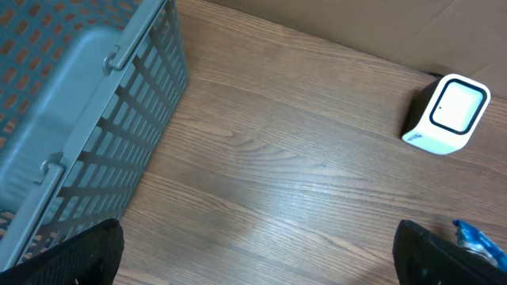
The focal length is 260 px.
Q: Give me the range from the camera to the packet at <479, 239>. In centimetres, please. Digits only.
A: 40.9
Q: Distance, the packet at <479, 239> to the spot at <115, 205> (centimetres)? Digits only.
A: 56.9
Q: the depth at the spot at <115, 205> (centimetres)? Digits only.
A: 37.2
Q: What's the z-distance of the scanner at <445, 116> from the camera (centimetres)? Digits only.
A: 43.9
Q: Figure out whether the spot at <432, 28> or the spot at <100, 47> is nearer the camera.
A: spot at <432, 28>
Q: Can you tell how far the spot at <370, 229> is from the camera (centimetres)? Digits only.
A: 46.5
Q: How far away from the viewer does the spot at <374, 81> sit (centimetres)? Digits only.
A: 52.3
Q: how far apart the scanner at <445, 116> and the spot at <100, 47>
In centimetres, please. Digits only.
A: 65.0
